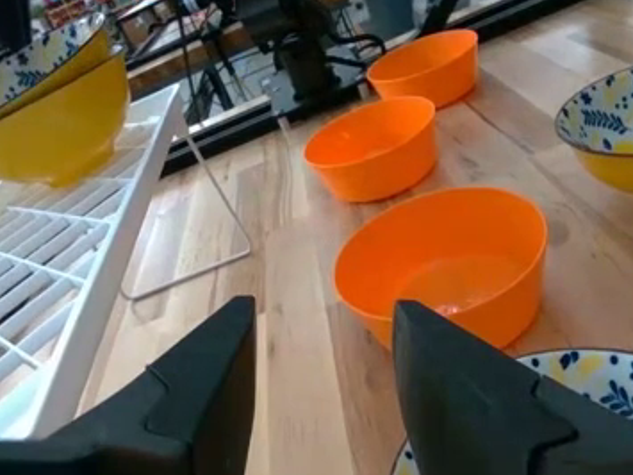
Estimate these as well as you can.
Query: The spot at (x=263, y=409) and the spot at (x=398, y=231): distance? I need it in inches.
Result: 5.6
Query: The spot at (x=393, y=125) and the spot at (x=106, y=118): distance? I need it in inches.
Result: 11.9
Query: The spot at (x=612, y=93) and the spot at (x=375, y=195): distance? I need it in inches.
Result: 7.4
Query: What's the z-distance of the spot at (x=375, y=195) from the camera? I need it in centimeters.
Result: 49.6
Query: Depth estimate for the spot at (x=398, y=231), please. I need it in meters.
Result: 0.386
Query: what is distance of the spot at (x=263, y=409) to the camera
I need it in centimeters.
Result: 34.4
